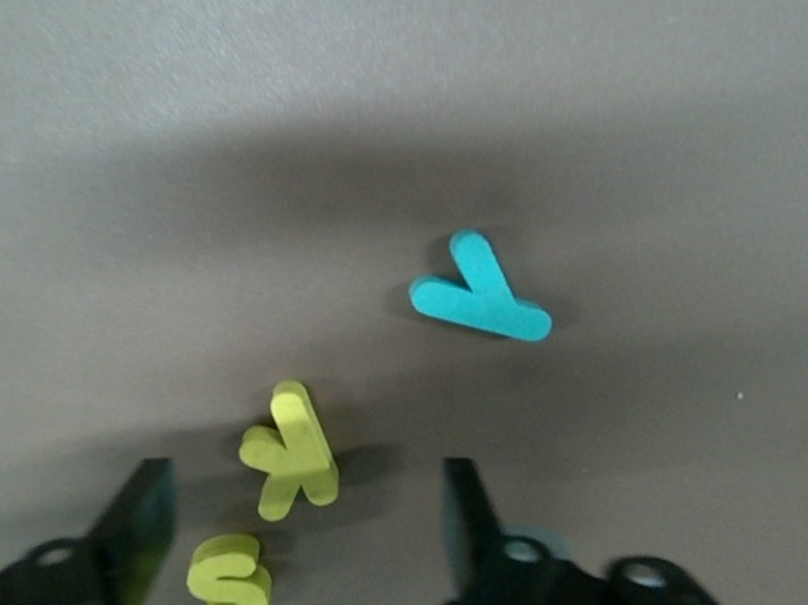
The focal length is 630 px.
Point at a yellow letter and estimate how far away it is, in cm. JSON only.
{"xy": [229, 576], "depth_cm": 17.0}
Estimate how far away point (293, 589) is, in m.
0.177
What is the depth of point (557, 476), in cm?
17.1
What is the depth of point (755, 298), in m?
0.161
